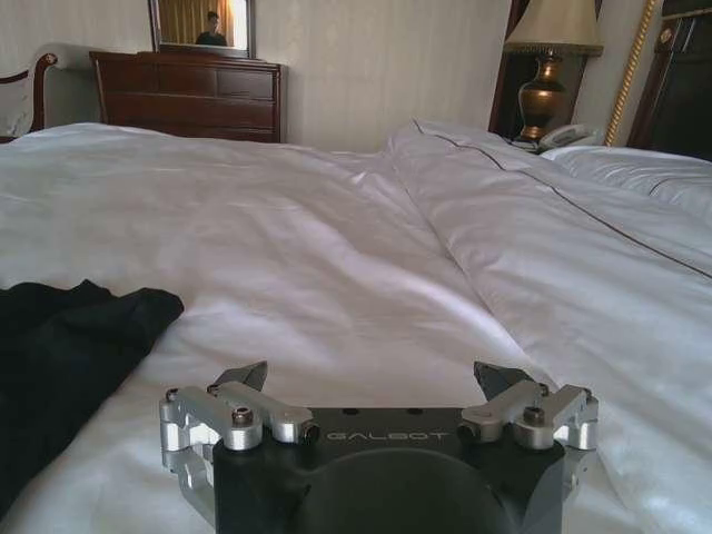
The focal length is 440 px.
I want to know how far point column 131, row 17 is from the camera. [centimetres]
296.9 cm

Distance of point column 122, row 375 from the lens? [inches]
14.0 in

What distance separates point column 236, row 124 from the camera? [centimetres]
284.1 cm

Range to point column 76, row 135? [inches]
49.7 in

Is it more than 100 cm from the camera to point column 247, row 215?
no

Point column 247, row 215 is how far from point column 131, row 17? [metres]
3.101 m

